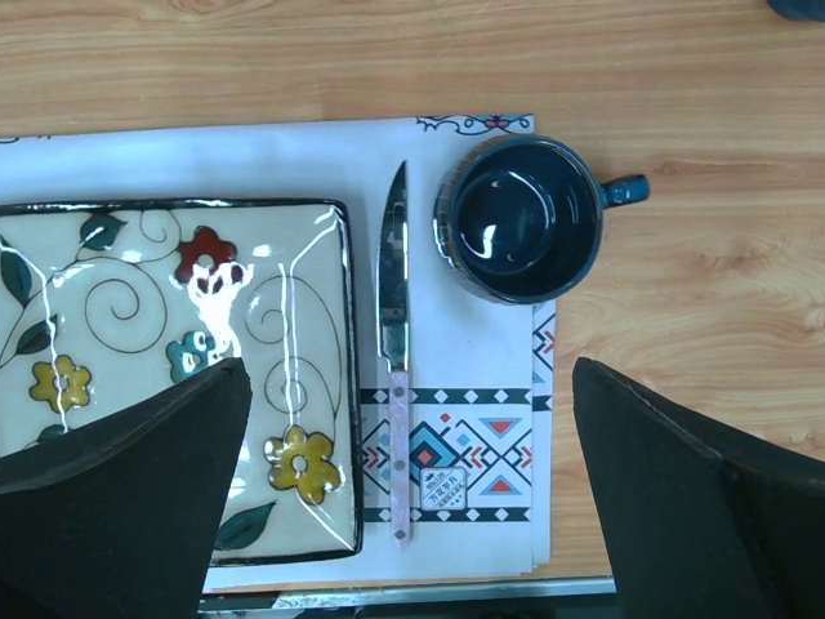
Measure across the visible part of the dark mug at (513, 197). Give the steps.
Physical size ~ 8.0 cm
Edges: (463, 159), (594, 260)
Size in pixels = sqrt((594 - 463)**2 + (260 - 159)**2) = 165 px
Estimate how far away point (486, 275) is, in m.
0.305
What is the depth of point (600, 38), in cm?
30.5
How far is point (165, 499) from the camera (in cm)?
10.1
